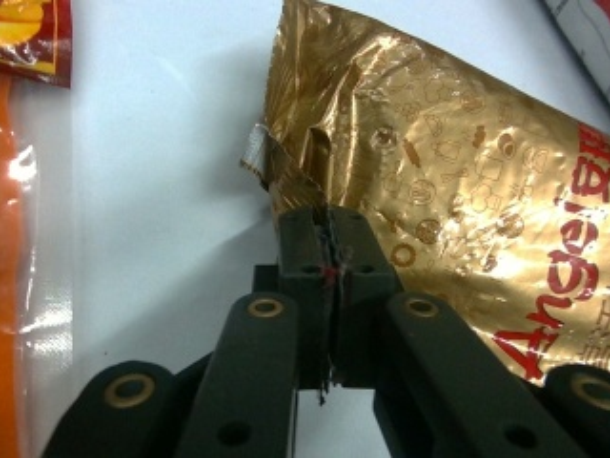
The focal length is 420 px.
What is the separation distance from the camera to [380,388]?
0.07m

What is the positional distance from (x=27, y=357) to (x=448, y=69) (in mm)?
116

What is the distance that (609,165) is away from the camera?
8.9cm

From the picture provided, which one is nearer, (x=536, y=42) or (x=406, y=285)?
(x=406, y=285)

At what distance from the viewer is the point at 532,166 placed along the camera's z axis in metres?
0.09

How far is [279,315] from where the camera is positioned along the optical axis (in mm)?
67

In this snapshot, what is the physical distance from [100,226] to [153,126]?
3.4 centimetres

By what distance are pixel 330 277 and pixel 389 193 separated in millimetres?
24

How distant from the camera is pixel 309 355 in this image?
0.244 ft

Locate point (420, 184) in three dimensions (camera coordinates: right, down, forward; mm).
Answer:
(24, -9, 87)

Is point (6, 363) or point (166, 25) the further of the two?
point (166, 25)

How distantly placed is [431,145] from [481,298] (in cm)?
3.3

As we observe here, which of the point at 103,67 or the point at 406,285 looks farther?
the point at 103,67

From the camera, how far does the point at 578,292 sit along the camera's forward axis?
3.38 inches

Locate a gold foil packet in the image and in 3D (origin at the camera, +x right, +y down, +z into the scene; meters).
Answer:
(466, 163), at (0.033, -0.014, 0.087)

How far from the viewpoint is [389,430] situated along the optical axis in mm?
71

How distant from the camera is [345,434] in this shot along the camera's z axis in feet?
0.33

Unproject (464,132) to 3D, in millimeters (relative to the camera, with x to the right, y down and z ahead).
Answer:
(33, -20, 88)
